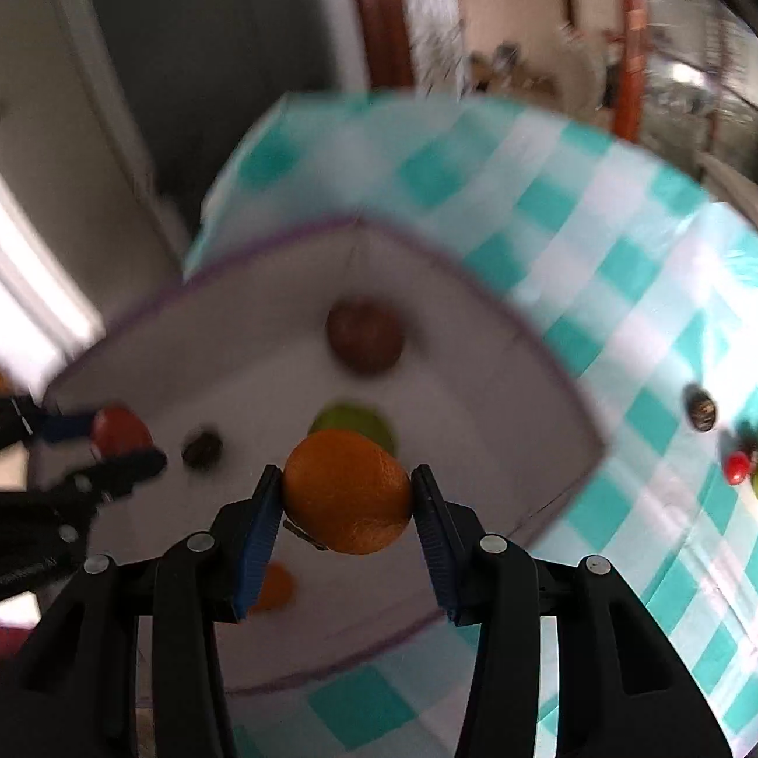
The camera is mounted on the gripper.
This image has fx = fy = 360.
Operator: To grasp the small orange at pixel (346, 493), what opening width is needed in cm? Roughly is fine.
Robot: 4
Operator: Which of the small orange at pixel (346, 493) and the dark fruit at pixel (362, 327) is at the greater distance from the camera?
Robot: dark fruit
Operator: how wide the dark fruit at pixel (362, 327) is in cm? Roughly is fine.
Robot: 6
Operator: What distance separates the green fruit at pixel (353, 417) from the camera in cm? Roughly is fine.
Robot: 22
